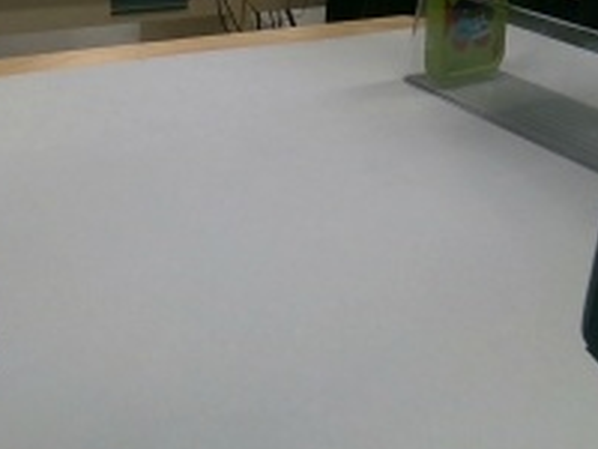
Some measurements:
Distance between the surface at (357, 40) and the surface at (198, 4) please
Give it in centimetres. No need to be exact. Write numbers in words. One hundred seventeen centimetres.
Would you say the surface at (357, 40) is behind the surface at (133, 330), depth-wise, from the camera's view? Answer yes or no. Yes.
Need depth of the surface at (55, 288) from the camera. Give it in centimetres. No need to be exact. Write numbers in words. Twenty-three centimetres.
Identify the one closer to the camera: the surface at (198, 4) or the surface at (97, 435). The surface at (97, 435).
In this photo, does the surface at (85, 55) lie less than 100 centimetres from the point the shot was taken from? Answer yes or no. Yes.
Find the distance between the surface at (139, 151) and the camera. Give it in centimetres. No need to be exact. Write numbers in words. Thirty-three centimetres.
